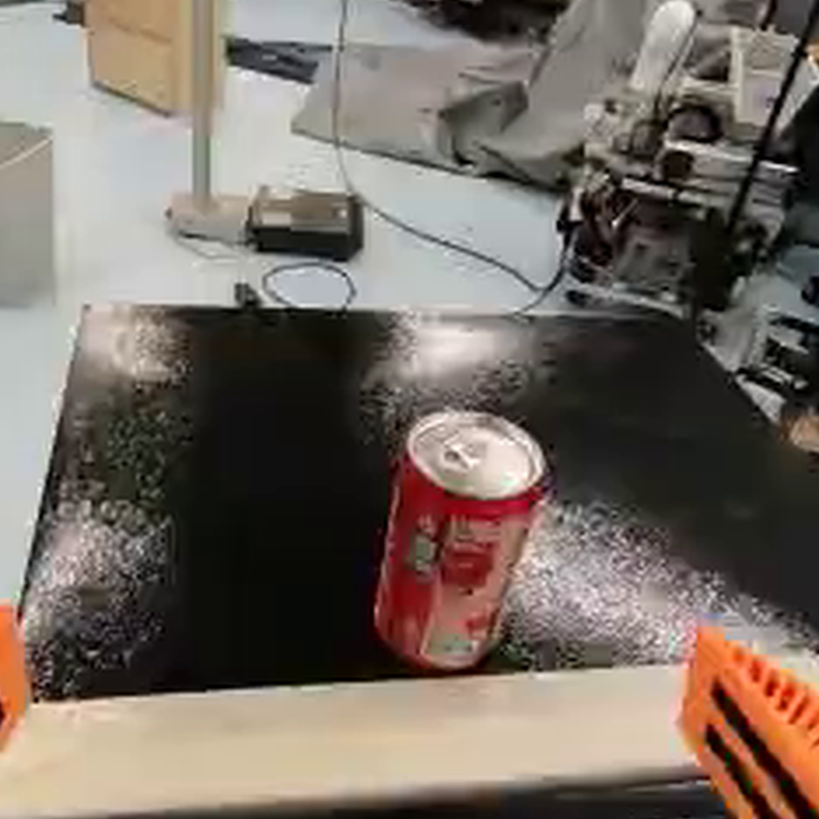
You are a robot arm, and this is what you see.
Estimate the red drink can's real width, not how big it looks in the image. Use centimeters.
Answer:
5.7 cm
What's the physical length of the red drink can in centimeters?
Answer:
11.7 cm
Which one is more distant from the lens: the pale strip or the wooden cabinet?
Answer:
The wooden cabinet
